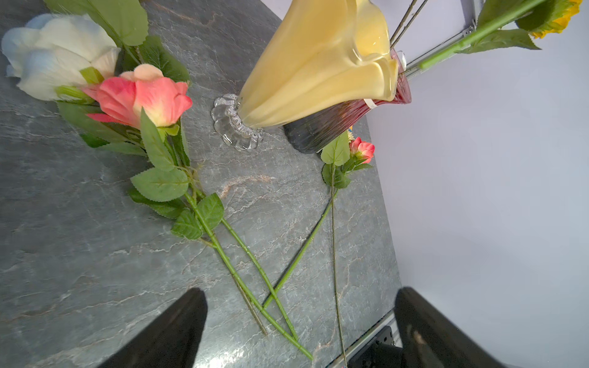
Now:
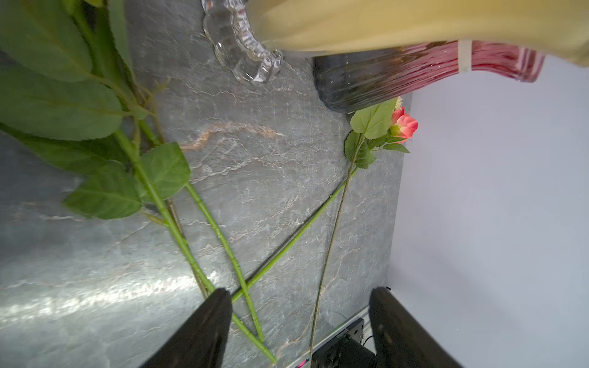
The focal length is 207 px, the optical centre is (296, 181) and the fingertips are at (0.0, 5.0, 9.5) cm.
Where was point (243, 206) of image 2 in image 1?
[258, 231]
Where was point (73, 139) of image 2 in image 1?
[168, 200]
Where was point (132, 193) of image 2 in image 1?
[196, 225]
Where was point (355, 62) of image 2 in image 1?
[312, 118]
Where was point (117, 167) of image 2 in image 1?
[188, 211]
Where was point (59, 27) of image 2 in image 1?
[161, 149]
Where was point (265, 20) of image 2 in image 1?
[250, 116]
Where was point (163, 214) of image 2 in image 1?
[212, 239]
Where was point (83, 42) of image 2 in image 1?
[169, 153]
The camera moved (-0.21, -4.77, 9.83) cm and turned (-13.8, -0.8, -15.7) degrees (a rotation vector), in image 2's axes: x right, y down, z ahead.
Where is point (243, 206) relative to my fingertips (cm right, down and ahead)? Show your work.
In image 1: (258, 231)
Lens distortion: small, but non-square pixels can throw off triangulation
Estimated depth ≈ 22.4 cm
Right of the camera ≈ -5.8 cm
Down from the camera ≈ 2.5 cm
Offset = (right, down, depth) − fingertips = (-5.8, 2.5, 22.4) − (0.0, 5.0, 9.5) = (-5.8, -2.5, 12.9) cm
Between the fingers? no
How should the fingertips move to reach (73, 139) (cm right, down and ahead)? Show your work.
In image 1: (168, 200)
Lens distortion: small
With the camera's turn undone = (168, 200) rotated by (13.8, 0.8, 15.7) degrees = (175, 115)
Disparity in x = 175 − 73 = 102 px
Pixels from centre = 175 − 296 = -121 px
Depth = (focal length × move right − pixels from centre × move ahead) / disparity = (207 × (-0.21) − (-121) × 9.83) / 102 = (-43.47 − (-1189.43)) / 102 = 1145.96 / 102 = 11.2 cm
Right of the camera ≈ -12.1 cm
Down from the camera ≈ -2.1 cm
Offset = (right, down, depth) − fingertips = (-12.1, -2.1, 11.2) − (0.0, 5.0, 9.5) = (-12.1, -7.1, 1.7) cm
Between the fingers? no
